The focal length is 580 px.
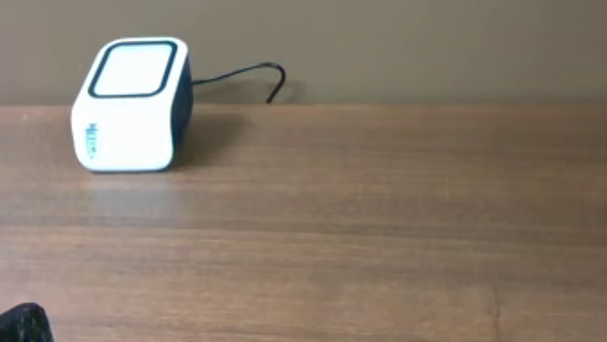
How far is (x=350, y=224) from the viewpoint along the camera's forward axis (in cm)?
44.2

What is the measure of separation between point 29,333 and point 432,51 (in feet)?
1.84

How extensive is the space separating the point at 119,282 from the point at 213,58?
31.2 cm

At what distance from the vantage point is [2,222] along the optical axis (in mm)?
475

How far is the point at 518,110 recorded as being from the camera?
0.59m

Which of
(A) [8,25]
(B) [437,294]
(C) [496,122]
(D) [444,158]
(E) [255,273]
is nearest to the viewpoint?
(B) [437,294]

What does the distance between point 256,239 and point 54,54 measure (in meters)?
0.39

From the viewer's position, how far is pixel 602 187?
46.1cm

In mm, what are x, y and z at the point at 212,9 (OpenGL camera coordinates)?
(-97, 173, -613)

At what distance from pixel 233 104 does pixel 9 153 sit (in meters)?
0.23

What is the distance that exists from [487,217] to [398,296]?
0.11m

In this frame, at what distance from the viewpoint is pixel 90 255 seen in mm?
431

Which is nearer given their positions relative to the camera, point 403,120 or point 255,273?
point 255,273

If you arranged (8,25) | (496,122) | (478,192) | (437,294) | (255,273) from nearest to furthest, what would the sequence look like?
(437,294), (255,273), (478,192), (496,122), (8,25)

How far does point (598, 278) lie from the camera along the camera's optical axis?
373 millimetres

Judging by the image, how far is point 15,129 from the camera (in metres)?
0.63

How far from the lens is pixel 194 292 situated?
1.277 feet

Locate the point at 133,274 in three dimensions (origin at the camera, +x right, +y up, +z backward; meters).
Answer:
(-0.115, -0.070, -0.410)

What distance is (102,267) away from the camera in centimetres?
41.8

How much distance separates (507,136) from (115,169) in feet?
1.19

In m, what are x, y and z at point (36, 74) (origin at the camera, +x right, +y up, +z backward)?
(-0.309, 0.114, -0.682)

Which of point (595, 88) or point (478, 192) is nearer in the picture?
point (478, 192)

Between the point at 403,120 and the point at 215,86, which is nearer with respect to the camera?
the point at 403,120
